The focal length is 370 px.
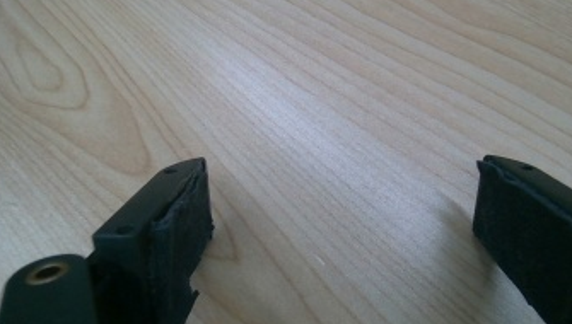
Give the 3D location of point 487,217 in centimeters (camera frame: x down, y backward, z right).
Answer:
(1.3, -8.3, 4.7)

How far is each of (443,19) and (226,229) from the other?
4.52 inches

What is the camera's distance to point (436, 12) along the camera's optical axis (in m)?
0.143

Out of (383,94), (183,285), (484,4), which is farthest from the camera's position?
(484,4)

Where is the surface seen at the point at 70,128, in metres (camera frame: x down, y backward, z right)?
(-0.011, -0.123, -0.069)

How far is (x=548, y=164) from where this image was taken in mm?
109

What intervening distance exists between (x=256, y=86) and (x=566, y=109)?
10.6 centimetres

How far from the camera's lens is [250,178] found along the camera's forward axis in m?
0.111

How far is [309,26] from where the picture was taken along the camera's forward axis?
14.2cm

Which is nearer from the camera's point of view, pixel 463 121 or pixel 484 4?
pixel 463 121

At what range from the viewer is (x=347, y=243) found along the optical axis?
0.329 feet

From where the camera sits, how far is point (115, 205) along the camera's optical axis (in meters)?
0.109

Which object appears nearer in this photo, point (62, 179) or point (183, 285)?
point (183, 285)

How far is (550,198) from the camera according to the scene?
6.5 cm

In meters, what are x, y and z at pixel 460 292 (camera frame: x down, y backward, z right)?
(0.033, -0.092, 0.045)

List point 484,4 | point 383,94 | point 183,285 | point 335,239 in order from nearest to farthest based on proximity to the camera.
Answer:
point 183,285 → point 335,239 → point 383,94 → point 484,4

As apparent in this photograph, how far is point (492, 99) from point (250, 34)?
9.1 centimetres

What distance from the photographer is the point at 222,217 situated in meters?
0.106

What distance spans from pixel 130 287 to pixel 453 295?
0.075m

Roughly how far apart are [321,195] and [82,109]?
0.085 m

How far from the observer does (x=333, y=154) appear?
4.48 inches

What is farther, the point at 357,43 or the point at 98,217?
the point at 357,43

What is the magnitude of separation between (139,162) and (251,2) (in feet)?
0.262
